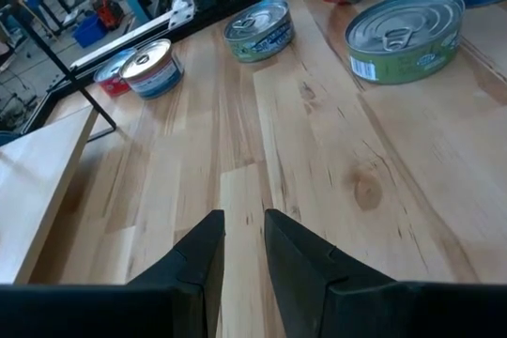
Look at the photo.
If two balls were rolled at equal speed straight from the camera, one to the silver-lidded can at (260, 31) and one to the green-labelled can at (402, 34), which object would be hit later, the green-labelled can at (402, 34) or the silver-lidded can at (260, 31)?
The silver-lidded can.
If a tool sits on the left side of the green-labelled can at (402, 34) in the camera's view and pushes it sideways, will the green-labelled can at (402, 34) move away from the gripper?
Yes.
Which of the green-labelled can at (402, 34) or the silver-lidded can at (260, 31) would a ball rolled straight from the camera at constant speed take longer to hit, if aimed at each in turn?
The silver-lidded can.
To turn away from the green-labelled can at (402, 34), should the wrist camera pan left or right?
Left.
